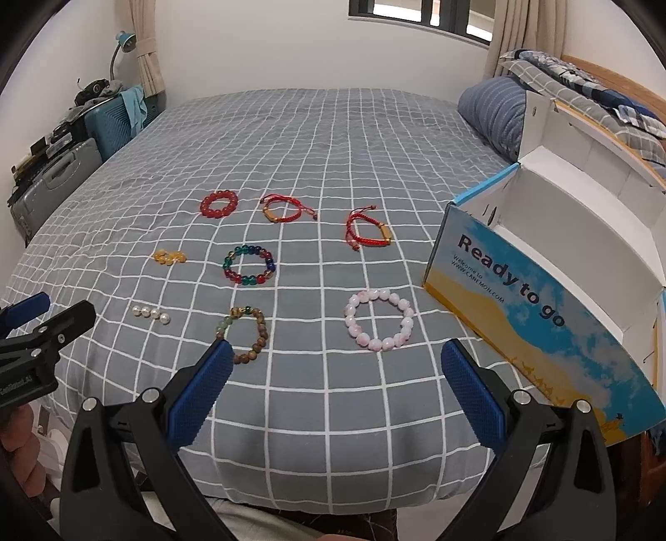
Estimate the camera's range to point x=128, y=348. Answer in cm. Just the number.
19.8

In three-dimensional space, how far apart are point x=355, y=154 and point x=414, y=293 in cm? Just the number.
41.0

Which is nearer to the camera, would you say: point x=465, y=390 or point x=479, y=224?
point x=465, y=390

